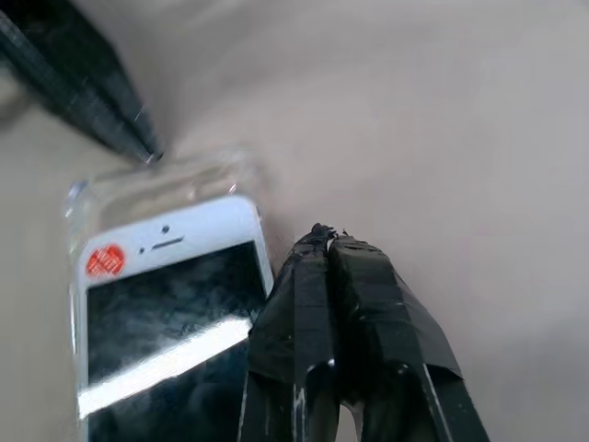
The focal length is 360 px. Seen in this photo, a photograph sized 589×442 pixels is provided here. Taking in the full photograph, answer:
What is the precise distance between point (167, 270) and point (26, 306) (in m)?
0.050

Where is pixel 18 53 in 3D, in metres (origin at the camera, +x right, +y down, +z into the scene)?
(-0.079, -0.048, 0.104)

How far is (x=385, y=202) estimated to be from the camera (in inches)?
4.55

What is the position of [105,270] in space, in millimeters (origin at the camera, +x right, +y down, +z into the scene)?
(-54, 15, 107)

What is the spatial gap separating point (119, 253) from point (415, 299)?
3.35 inches

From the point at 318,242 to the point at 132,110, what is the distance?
0.080m

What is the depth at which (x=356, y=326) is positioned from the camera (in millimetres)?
61

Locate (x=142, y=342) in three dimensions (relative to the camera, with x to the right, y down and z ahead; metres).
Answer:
(-0.041, 0.034, 0.100)

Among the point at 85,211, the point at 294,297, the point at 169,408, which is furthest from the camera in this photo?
the point at 85,211

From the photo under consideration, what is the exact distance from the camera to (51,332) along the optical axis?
0.111 meters

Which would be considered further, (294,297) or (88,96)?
(88,96)

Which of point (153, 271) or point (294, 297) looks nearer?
point (294, 297)

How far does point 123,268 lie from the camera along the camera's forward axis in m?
0.107

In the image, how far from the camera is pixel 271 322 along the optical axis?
2.50 inches

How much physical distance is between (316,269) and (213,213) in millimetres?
48

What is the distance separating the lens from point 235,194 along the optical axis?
0.114 meters

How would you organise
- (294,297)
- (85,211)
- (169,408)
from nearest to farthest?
(294,297) → (169,408) → (85,211)

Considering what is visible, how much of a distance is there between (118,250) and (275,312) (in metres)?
0.066

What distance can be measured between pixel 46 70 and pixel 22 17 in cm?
1.8

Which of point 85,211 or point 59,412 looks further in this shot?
point 85,211

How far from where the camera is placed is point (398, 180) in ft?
0.384

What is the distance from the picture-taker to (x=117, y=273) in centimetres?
10.6

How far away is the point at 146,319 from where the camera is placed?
10.2cm
